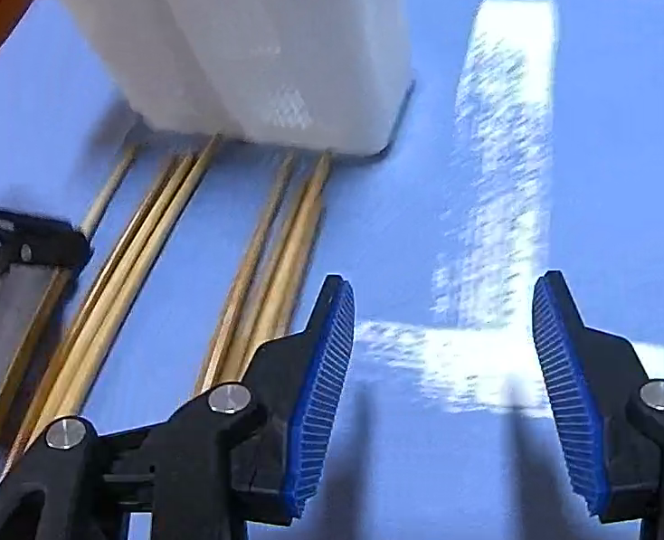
<question>camera to point (241, 470) distance pls
[cm] Return JSON.</question>
<answer>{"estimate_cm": 8}</answer>
<question>Where along the depth axis is point (165, 74), counting from the camera (cm)? Return JSON.</question>
<answer>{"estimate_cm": 22}</answer>
<question>what is distance of point (19, 289) to the camera
[cm] Return JSON.</question>
<answer>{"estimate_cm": 24}</answer>
<question>Depth reading at point (504, 485) (cm)? Return JSON.</question>
<answer>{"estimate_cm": 16}</answer>
<question>which is deeper point (631, 514) or point (236, 369)
Return JSON.</question>
<answer>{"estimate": "point (236, 369)"}</answer>
